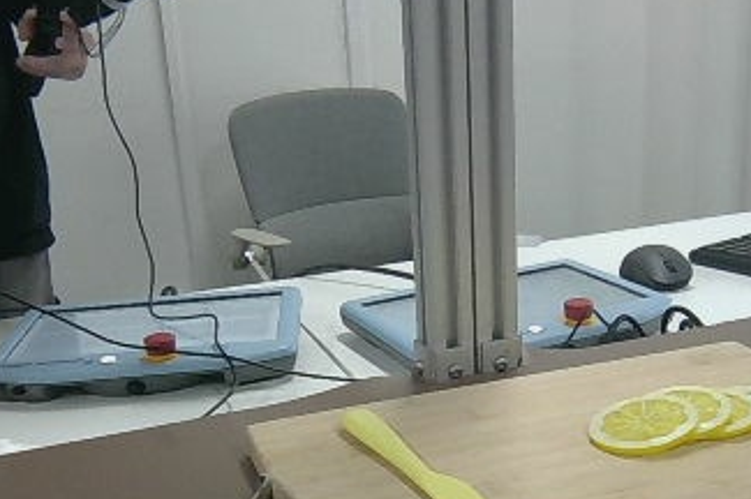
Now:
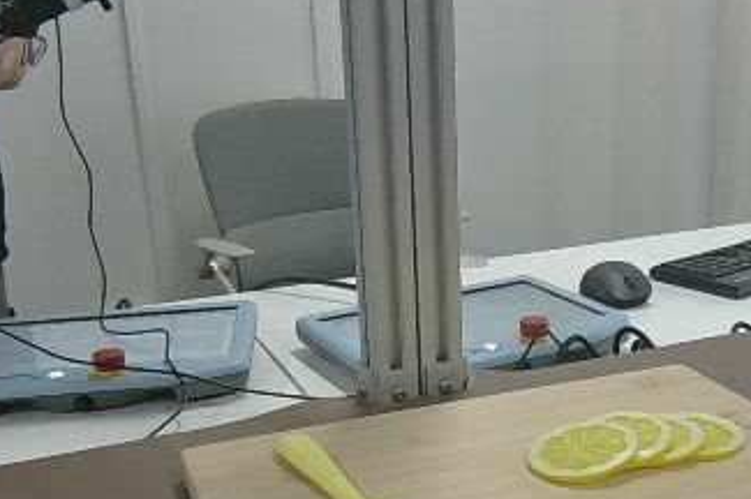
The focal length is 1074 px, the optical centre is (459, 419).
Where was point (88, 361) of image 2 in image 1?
[140, 345]
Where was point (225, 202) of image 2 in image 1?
[260, 192]
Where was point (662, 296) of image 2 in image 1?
[702, 279]
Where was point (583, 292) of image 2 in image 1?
[623, 275]
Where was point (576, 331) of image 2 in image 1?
[623, 312]
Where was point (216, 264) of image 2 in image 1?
[250, 254]
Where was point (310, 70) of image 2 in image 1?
[343, 60]
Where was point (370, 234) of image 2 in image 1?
[429, 218]
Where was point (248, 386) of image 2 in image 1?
[295, 370]
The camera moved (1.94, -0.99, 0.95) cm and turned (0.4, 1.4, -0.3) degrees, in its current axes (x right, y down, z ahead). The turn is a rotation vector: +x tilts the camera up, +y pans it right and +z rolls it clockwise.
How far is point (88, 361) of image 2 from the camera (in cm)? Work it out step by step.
Match in image 1: (140, 345)
Lens distortion: small
Without the rotation = (140, 345) rotated by (-0.4, -1.4, 0.3) degrees = (112, 350)
Parallax in x = 112 - 88 = 24 px
Pixels from centre = 112 - 459 = -347 px
Depth = (focal length * move right - pixels from centre * move ahead) / parallax = (1074 * 1.94 - (-347) * 0.95) / 24 = (2083.56 - (-329.65)) / 24 = 2413.21 / 24 = 100.6 cm
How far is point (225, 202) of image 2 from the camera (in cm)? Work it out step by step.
Match in image 1: (260, 192)
Lens distortion: small
Without the rotation = (260, 192) rotated by (-0.4, -1.4, 0.3) degrees = (234, 198)
Parallax in x = 234 - 225 = 9 px, too small to triangulate
Depth by eye: about 229.1 cm
